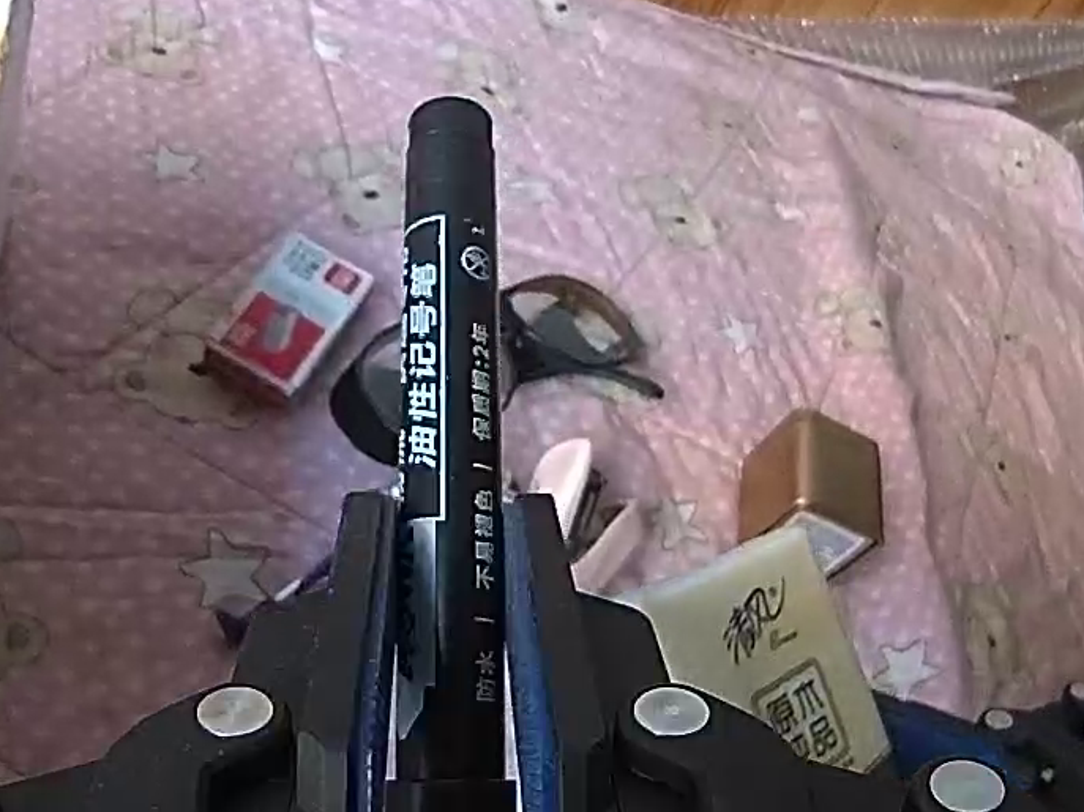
I'm trying to figure out if the black marker or the red-and-white small box is closer to the camera. Which?
=> the black marker
gripper aperture needed for the red-and-white small box?
=> 0.037 m
If you measured straight from the black marker at x=447, y=801 to the red-and-white small box at x=306, y=289 with a ruler, what would you get?
=> 0.271 m
